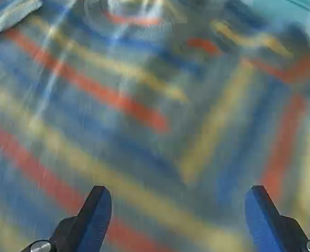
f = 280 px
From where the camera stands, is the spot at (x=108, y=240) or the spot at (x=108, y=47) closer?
the spot at (x=108, y=240)

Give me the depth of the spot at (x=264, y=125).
about 0.204 metres

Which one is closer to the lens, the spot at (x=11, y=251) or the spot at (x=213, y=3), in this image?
the spot at (x=11, y=251)

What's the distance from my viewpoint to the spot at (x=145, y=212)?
about 0.179 metres

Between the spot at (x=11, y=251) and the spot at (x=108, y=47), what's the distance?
about 0.190 metres

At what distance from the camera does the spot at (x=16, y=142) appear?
about 0.207 metres

